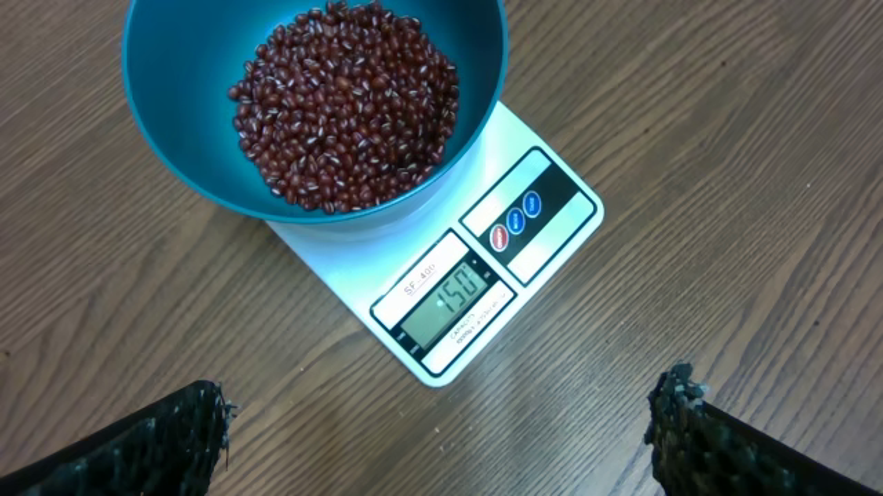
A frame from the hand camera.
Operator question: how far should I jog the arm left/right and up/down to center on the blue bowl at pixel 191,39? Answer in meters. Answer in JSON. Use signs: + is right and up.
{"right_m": -0.128, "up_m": 0.069}
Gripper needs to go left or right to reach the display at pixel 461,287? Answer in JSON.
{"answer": "right"}
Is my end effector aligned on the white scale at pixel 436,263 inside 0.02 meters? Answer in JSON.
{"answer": false}
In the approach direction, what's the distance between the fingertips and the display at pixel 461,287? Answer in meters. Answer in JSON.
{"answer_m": 0.153}
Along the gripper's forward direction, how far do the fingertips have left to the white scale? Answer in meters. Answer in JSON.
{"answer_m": 0.158}
